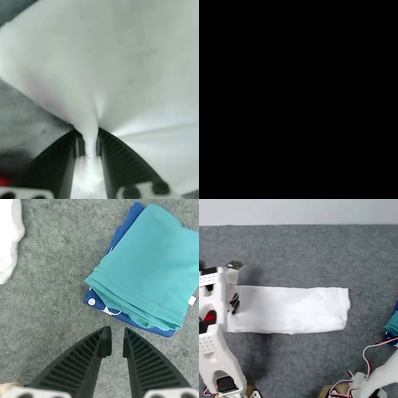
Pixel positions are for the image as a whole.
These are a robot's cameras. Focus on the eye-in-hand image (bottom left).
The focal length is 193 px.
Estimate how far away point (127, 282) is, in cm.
26.4
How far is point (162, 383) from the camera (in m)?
0.083
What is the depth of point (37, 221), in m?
0.264
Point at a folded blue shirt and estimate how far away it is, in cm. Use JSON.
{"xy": [98, 300], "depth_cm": 27.4}
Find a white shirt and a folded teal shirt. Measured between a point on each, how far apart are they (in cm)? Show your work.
White shirt: at (1, 241), depth ≈ 24.8 cm
Folded teal shirt: at (154, 280), depth ≈ 27.5 cm
Difference across the image ≈ 20.6 cm
Depth difference = 27.5 - 24.8 = 2.7 cm
Distance = √(difference across the image² + depth difference²) = √(20.6² + 2.7²) = 20.8 cm
